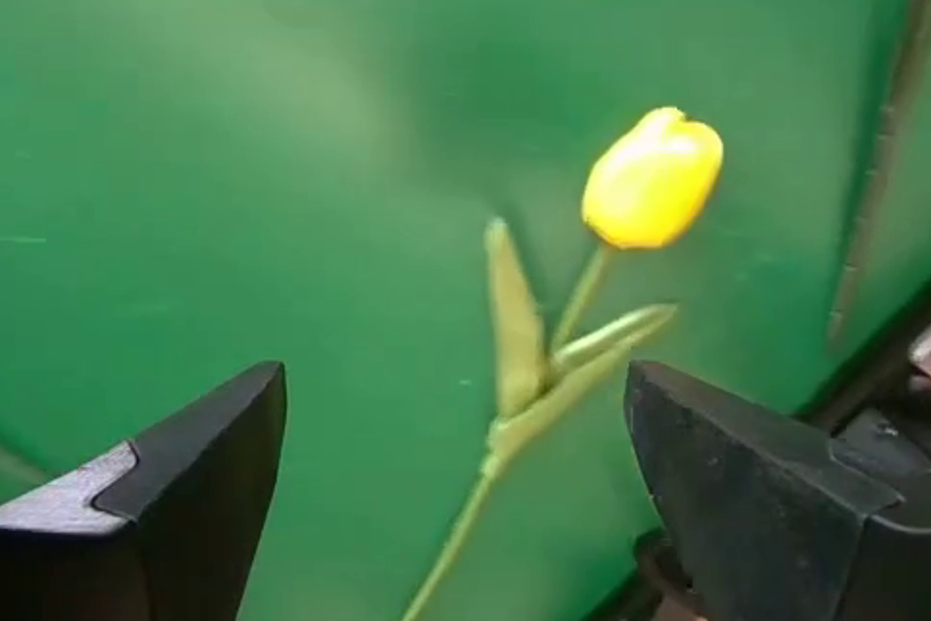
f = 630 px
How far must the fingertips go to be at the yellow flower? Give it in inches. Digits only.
4.9
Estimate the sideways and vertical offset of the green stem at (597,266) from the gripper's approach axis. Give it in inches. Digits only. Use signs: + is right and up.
+2.4, -0.9
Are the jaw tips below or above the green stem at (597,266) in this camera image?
below
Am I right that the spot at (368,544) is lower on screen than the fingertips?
yes
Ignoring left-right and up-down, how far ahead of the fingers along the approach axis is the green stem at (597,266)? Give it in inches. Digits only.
5.2
